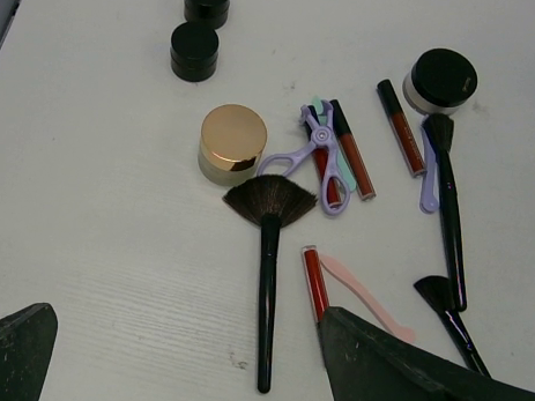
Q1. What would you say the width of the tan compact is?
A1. Approx. 52 millimetres.

